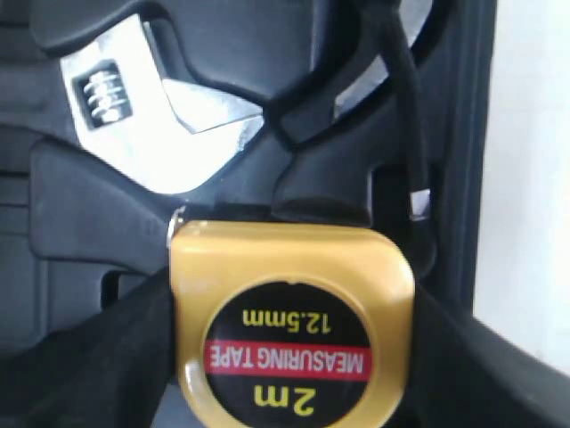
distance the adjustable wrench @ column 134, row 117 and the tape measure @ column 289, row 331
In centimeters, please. 6.6 centimeters
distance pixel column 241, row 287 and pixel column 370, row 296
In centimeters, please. 2.9 centimeters
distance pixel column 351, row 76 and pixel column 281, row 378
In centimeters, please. 7.3 centimeters
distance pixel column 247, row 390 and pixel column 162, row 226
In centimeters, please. 6.5 centimeters
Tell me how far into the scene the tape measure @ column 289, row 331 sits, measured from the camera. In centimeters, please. 9.6 centimeters
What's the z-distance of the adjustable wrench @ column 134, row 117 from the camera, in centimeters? 11.4 centimeters
